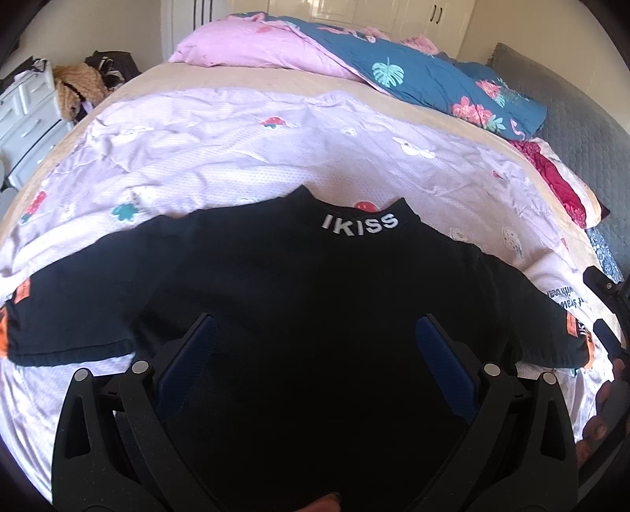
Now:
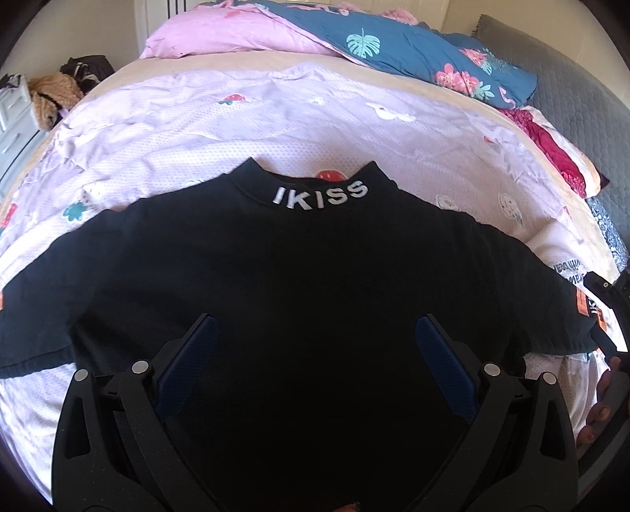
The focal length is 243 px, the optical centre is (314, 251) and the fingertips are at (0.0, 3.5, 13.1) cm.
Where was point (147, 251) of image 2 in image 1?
[209, 259]
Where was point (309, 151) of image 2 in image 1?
[348, 182]
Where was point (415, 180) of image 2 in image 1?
[433, 213]
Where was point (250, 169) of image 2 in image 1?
[303, 196]
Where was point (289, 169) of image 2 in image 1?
[332, 198]
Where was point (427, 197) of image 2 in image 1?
[443, 229]
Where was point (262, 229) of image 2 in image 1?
[314, 249]
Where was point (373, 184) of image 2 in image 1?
[402, 218]
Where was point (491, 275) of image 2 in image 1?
[491, 297]
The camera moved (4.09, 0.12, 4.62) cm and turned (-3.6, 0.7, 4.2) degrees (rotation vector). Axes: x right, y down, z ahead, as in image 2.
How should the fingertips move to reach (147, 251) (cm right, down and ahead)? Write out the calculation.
Same point in image 1: (209, 259)
Lens distortion: too large to triangulate
Estimated depth ≈ 17.2 cm
Right of the camera ≈ -14.4 cm
Down from the camera ≈ 0.1 cm
Offset = (right, down, depth) − fingertips = (-14.4, 0.1, 17.2) − (0.0, 3.5, 13.1) = (-14.4, -3.4, 4.1) cm
Between the fingers? no
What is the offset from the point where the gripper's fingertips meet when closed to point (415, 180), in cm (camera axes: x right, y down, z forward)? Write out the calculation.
Same point in image 1: (433, 213)
Lens distortion: too large to triangulate
Estimated depth ≈ 28.0 cm
Right of the camera ≈ 12.8 cm
Down from the camera ≈ -9.0 cm
Offset = (right, down, depth) − fingertips = (12.8, -9.0, 28.0) − (0.0, 3.5, 13.1) = (12.8, -12.5, 14.9) cm
Between the fingers? no
